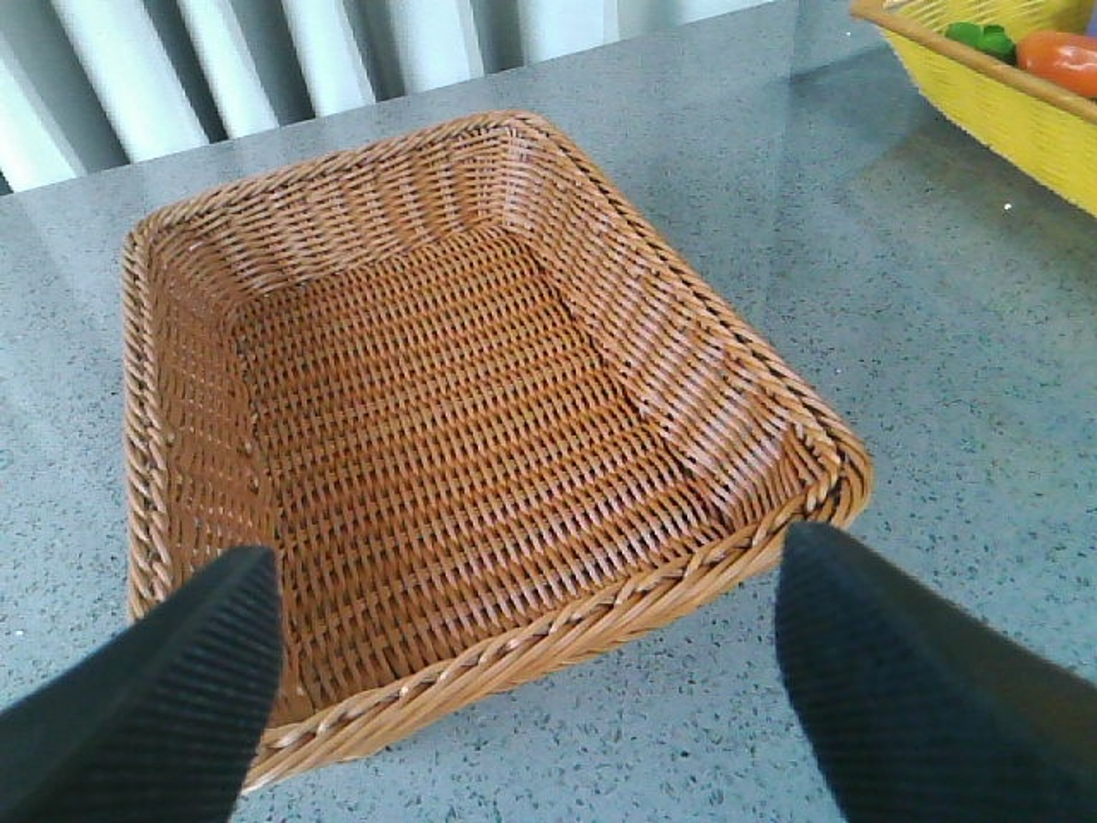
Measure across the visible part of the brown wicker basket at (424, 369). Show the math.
Actual size ≈ 23.9 cm
Opposite edges: (132, 539), (709, 288)
Size in pixels = √((709 - 132)² + (539 - 288)²) = 629 px
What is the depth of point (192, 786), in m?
0.081
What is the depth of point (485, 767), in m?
0.286
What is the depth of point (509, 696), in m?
0.302
